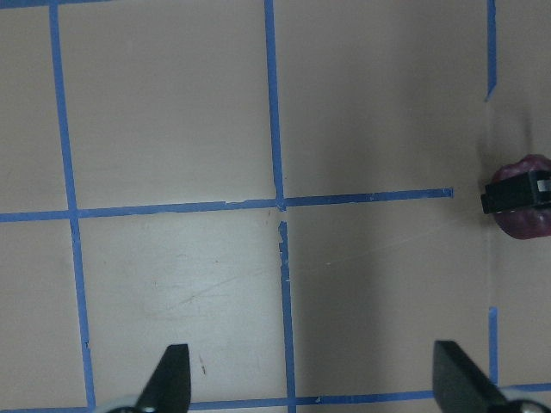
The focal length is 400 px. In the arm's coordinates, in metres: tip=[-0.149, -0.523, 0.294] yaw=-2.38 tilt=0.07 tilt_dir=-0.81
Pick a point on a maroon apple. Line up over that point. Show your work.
Maroon apple: pixel (527, 226)
Where the gripper would land: (290, 247)
Gap right in the picture: about 0.234 m
Gap up in the picture: about 0.024 m
Picture right, in the arm's axes = (cos(yaw), sin(yaw)) = (cos(-2.38), sin(-2.38)) = (-0.724, -0.690)
Picture up, in the arm's axes = (-sin(yaw), cos(yaw)) = (0.690, -0.724)
Move = gap right * picture right + gap up * picture up = 0.234 * (-0.724, -0.690) + 0.024 * (0.690, -0.724) = (-0.153, -0.179) m
Target = tip + move = (-0.149, -0.523) + (-0.153, -0.179) = (-0.302, -0.702) m
Distance to move = sqrt((-0.153)^2 + (-0.179)^2) = 0.235 m
Already lined up (within 0.02 m)? 0.235 >= 0.02, so no
